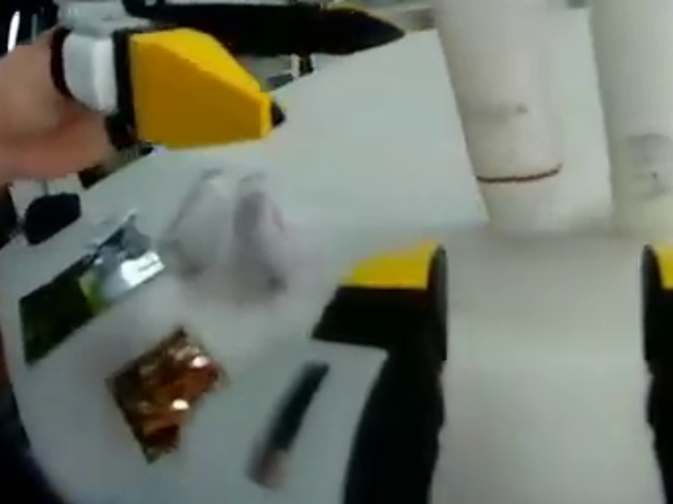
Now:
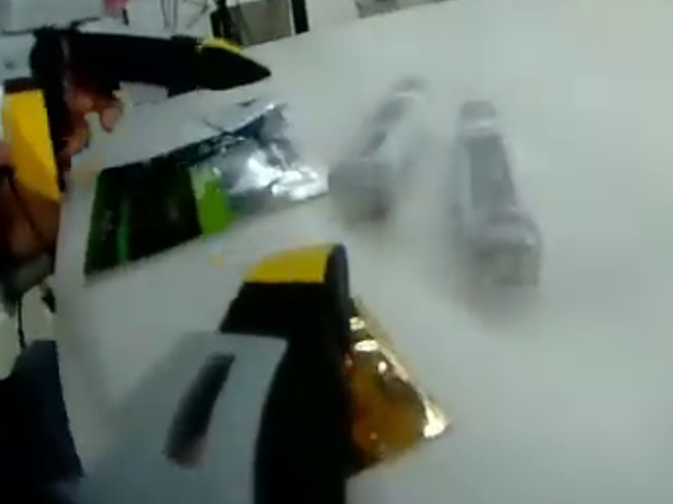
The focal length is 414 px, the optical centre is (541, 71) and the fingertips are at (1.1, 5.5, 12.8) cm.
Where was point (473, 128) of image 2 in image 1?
[245, 192]
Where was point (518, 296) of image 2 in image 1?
[280, 293]
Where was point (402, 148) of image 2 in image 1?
[205, 220]
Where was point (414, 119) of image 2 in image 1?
[212, 197]
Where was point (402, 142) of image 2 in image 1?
[204, 216]
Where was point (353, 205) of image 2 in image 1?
[179, 268]
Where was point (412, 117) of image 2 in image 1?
[210, 197]
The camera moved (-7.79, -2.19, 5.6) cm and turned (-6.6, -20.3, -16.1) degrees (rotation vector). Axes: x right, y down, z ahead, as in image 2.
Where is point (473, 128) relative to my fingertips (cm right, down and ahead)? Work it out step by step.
Same point in image 1: (245, 192)
Lens distortion: too large to triangulate
Estimated depth ≈ 20.1 cm
Right of the camera = (x - centre x) × depth / focal length = (473 - 541) × 20.1 / 414 = -3.3 cm
Down from the camera = (y - centre y) × depth / focal length = (128 - 71) × 20.1 / 414 = 2.8 cm
Offset = (right, down, depth) - fingertips = (-3.3, 2.8, 20.1) - (1.1, 5.5, 12.8) = (-4.4, -2.7, 7.3) cm
Between the fingers? no
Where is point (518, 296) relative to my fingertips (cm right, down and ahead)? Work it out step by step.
Same point in image 1: (280, 293)
Lens distortion: too large to triangulate
Estimated depth ≈ 13.3 cm
Right of the camera ≈ -0.8 cm
Down from the camera ≈ 8.1 cm
Offset = (right, down, depth) - fingertips = (-0.8, 8.1, 13.3) - (1.1, 5.5, 12.8) = (-1.9, 2.6, 0.5) cm
Between the fingers? no
